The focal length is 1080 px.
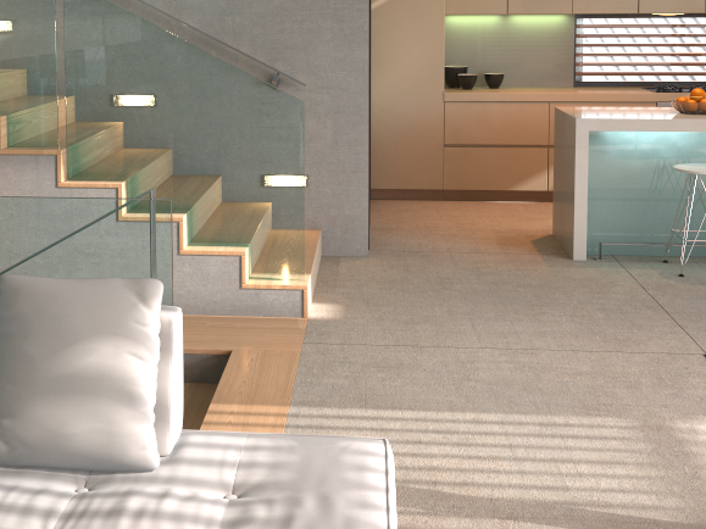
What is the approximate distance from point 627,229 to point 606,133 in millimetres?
635

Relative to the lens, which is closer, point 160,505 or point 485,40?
point 160,505

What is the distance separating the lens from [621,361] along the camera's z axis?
5.11 meters

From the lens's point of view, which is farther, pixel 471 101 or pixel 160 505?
pixel 471 101

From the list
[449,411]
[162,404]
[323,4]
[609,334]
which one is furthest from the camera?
[323,4]

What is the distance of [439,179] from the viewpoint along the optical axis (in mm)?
8976

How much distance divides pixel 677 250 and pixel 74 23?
4072 millimetres

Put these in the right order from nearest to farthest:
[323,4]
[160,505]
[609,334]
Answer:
[160,505] < [609,334] < [323,4]

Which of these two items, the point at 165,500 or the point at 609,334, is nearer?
the point at 165,500

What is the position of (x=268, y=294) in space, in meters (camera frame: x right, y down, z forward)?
(-0.44, 0.15, 5.65)

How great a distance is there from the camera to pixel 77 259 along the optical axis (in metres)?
3.52

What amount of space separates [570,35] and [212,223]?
15.7 feet

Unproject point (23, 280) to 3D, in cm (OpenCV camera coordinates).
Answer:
(-90, 5, 293)

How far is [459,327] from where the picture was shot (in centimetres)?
557

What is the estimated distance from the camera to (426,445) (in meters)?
4.13

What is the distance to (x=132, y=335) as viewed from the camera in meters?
2.87

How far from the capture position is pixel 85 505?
8.79 feet

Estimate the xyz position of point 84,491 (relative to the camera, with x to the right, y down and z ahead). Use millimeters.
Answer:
(-687, 577, 2820)

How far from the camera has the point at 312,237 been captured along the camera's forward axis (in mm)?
6774

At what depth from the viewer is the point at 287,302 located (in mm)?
5658

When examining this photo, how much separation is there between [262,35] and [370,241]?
1.64m

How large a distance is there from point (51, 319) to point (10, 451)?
0.35 metres

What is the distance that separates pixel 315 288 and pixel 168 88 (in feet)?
4.86
